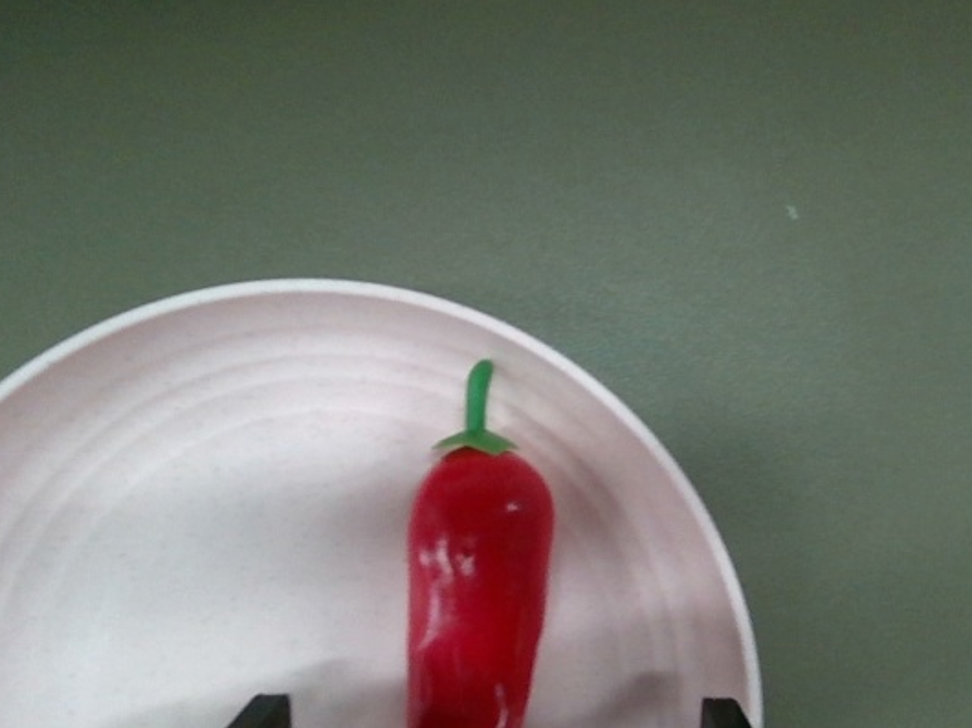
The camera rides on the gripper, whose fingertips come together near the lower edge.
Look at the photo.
What's the straight-line gap from fingertip to the red chili pepper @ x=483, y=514 in m? Number only.
0.048

